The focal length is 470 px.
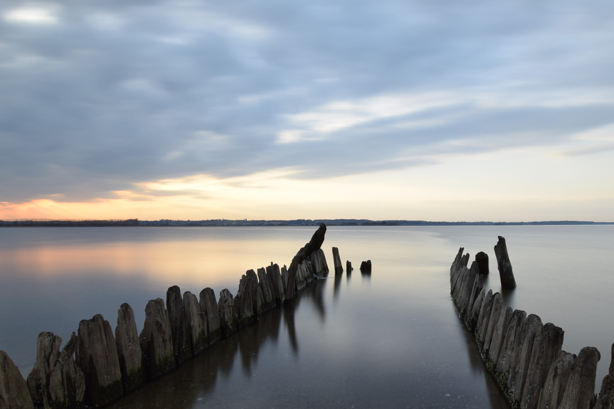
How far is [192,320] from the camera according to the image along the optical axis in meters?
7.29

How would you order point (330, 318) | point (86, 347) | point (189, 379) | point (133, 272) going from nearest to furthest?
1. point (86, 347)
2. point (189, 379)
3. point (330, 318)
4. point (133, 272)

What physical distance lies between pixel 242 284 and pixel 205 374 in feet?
10.2

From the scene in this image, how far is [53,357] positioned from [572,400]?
463 cm

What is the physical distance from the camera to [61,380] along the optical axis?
4.87 m

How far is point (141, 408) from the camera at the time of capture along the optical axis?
17.5 ft

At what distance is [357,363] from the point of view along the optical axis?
6.92 metres

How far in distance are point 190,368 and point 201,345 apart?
708mm

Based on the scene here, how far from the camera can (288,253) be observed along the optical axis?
110 ft

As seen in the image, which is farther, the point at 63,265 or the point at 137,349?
the point at 63,265

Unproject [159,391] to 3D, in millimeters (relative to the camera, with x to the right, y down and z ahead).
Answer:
(-1748, 2293, 5874)

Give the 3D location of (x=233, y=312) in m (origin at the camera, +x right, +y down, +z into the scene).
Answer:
(-1.30, 2.02, 8.84)

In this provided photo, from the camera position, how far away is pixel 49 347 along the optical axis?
472cm

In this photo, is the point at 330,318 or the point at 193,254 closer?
the point at 330,318

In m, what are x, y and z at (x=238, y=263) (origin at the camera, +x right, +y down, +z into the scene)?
(-3.34, 3.10, 24.53)

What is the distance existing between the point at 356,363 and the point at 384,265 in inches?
622

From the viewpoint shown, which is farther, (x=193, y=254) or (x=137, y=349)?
(x=193, y=254)

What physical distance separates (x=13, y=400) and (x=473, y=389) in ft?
15.8

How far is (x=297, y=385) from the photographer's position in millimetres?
6035

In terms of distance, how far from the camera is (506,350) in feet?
17.9

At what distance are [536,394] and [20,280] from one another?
19.0m

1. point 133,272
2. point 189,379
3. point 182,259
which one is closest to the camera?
point 189,379

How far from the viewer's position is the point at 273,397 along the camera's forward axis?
5588 millimetres
